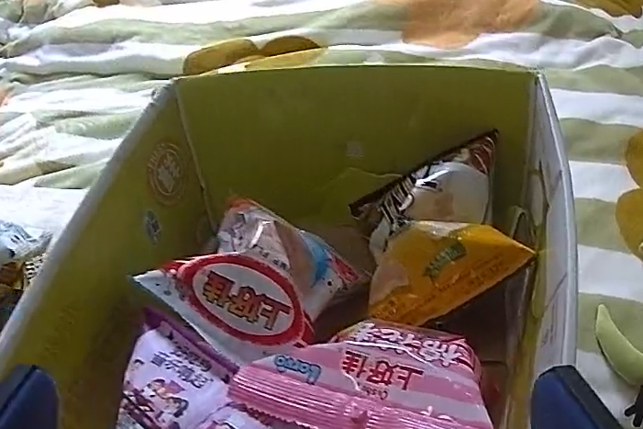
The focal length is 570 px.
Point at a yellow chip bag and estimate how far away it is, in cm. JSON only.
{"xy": [433, 266], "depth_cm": 29.7}
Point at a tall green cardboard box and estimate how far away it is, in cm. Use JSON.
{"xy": [280, 138], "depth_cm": 38.4}
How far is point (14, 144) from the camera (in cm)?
91.0
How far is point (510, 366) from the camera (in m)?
0.30
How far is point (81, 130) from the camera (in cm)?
88.8
